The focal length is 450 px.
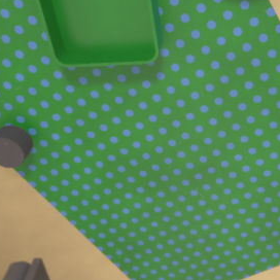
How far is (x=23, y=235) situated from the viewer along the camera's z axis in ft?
1.53

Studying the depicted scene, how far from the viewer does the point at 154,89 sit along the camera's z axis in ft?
1.15

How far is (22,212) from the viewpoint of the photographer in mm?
448

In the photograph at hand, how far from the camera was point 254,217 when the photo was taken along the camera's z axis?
401 millimetres

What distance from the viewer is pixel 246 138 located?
1.176 feet

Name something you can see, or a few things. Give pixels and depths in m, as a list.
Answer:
- cap (9, 146): 0.381 m

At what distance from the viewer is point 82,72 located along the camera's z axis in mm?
355
